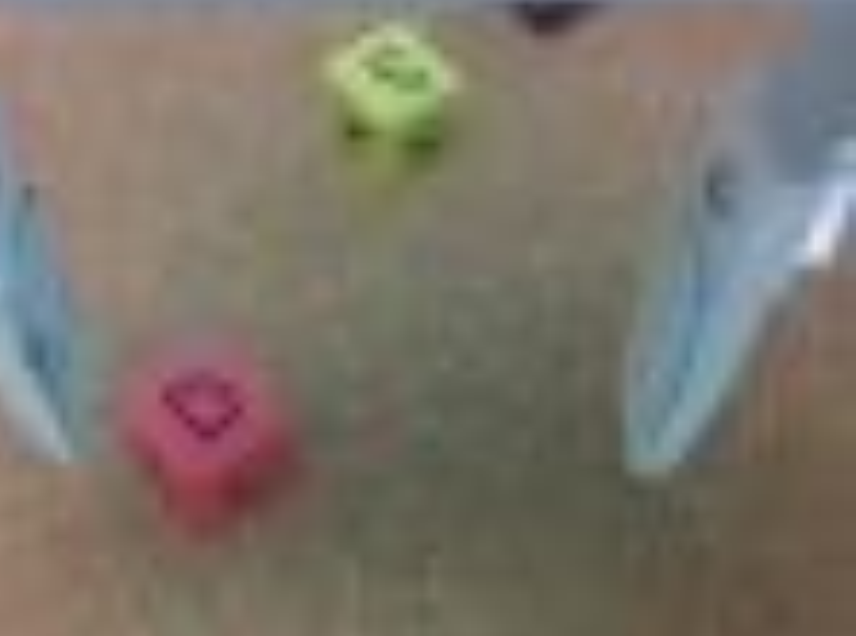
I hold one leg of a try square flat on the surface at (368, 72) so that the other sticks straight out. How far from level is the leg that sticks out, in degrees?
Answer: 86 degrees.
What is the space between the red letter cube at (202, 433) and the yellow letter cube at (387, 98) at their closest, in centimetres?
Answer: 10 cm.
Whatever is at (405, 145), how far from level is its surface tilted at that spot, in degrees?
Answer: 90 degrees.
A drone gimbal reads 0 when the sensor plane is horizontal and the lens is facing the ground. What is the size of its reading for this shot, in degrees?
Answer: 34 degrees.
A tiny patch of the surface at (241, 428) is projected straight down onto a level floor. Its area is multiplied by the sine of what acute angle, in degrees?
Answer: 90 degrees.
